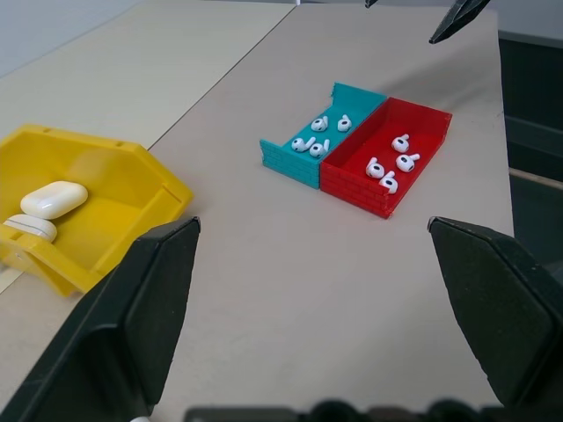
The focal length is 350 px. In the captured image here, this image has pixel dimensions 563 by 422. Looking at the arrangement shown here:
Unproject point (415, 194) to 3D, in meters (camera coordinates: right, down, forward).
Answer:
(0.115, -0.016, 0.297)

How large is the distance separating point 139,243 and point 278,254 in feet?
0.631

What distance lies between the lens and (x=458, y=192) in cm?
29.6

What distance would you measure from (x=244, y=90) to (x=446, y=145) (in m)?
0.256

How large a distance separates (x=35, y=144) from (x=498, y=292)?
1.177 feet

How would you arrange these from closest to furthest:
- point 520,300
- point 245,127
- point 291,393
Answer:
1. point 520,300
2. point 291,393
3. point 245,127

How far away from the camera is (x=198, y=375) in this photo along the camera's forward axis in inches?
8.15

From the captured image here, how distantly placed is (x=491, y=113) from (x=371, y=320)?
28.6cm

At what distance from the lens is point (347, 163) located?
0.333 metres

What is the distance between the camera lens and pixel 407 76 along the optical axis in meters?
0.441

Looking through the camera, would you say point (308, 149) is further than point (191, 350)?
Yes

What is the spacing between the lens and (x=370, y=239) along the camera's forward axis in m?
0.267

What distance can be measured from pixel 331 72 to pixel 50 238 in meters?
0.379

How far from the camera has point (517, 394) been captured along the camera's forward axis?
0.219 ft

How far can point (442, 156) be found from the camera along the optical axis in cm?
33.1

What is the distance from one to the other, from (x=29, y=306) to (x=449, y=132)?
15.77 inches

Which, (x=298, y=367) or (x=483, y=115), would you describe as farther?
(x=483, y=115)

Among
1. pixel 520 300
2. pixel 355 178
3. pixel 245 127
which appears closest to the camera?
pixel 520 300

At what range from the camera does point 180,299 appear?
0.274 ft

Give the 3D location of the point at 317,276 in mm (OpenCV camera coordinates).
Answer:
(25, 45, 249)

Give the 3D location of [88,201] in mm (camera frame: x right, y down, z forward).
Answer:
(-182, -10, 325)

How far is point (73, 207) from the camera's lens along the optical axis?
0.315 meters

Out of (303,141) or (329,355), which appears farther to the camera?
(303,141)
